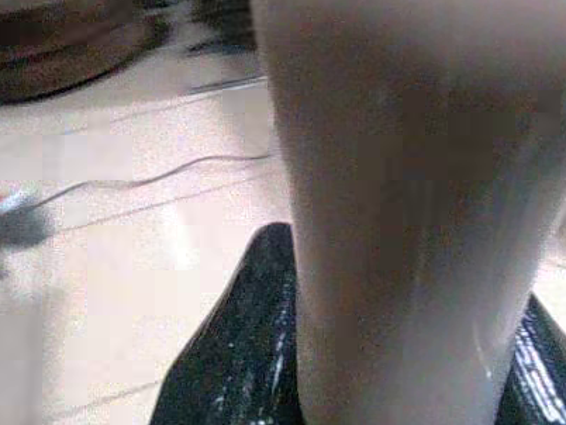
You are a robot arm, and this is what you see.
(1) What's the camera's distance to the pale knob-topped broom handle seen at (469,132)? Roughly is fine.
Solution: 2 inches
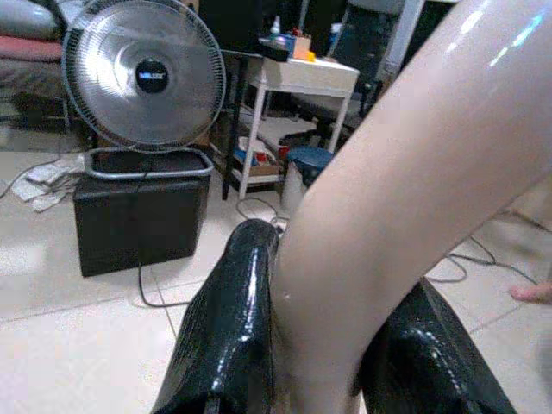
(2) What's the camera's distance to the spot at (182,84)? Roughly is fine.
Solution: 39 inches
